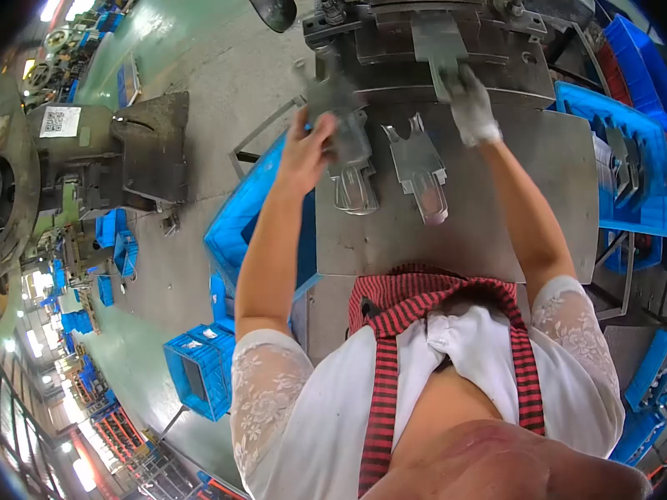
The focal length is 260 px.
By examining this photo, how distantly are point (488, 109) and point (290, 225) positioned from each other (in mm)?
313

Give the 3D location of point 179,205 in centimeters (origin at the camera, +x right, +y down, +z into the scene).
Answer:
(-116.3, -34.8, 165.3)

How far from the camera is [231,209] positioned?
25.16 inches

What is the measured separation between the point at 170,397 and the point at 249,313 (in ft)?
12.52

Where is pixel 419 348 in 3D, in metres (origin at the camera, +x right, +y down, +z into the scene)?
(0.085, 0.097, 0.228)

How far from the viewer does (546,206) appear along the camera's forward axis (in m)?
0.24

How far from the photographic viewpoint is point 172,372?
110.5cm

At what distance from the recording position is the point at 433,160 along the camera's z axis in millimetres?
383

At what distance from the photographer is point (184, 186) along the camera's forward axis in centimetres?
159.3

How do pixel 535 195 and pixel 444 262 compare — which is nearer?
pixel 535 195

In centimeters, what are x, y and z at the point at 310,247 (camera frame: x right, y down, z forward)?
(-5.0, -0.4, 54.5)

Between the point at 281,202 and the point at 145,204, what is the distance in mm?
1806

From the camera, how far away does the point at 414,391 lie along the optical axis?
0.18 m

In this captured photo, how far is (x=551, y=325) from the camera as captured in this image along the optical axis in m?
0.18

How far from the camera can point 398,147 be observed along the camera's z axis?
0.40m

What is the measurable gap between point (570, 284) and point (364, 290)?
1.171 feet

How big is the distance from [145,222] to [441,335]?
8.397ft

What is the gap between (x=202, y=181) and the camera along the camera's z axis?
62.18 inches

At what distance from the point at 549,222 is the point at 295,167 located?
33.2 cm

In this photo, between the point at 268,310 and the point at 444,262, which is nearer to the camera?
the point at 268,310
